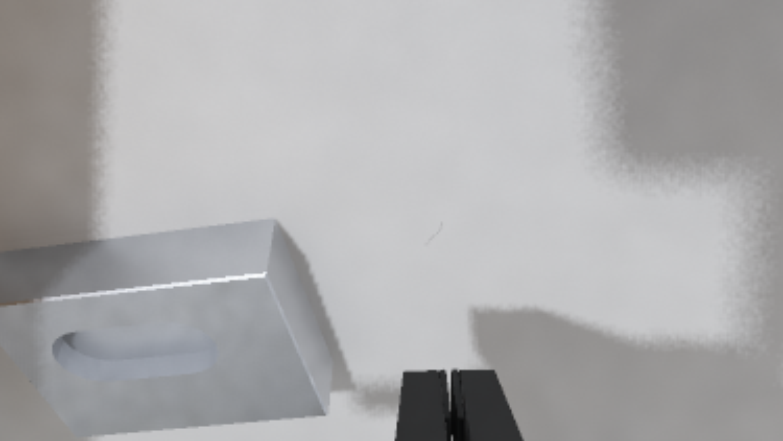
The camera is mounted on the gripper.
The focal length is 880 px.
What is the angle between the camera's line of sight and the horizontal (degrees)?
45°.
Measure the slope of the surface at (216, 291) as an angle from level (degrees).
2°.
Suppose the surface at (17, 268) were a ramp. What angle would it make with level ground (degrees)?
90°.
